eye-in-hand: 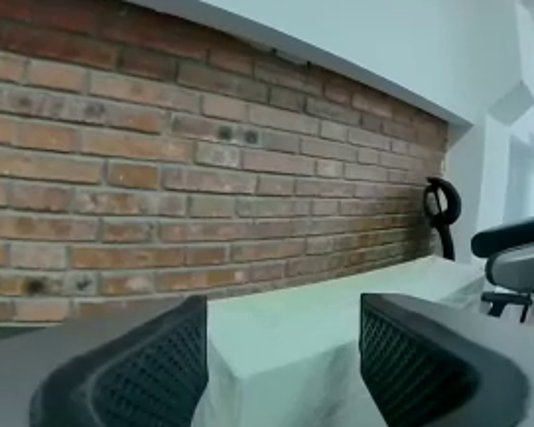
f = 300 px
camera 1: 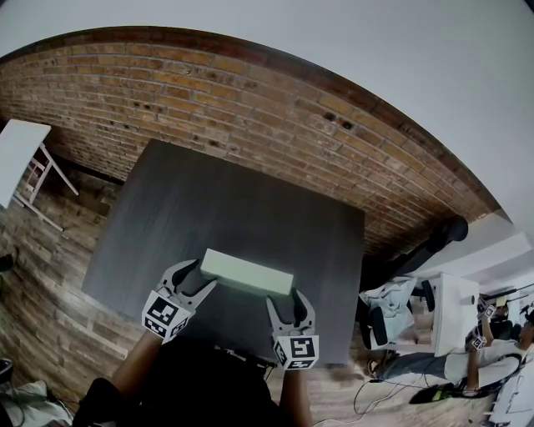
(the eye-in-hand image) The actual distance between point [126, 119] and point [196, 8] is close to 10.3 inches.
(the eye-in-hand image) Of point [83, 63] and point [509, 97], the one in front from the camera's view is point [83, 63].
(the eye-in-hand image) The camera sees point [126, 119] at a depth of 21.8 inches.
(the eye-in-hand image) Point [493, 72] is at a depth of 40.1 inches.
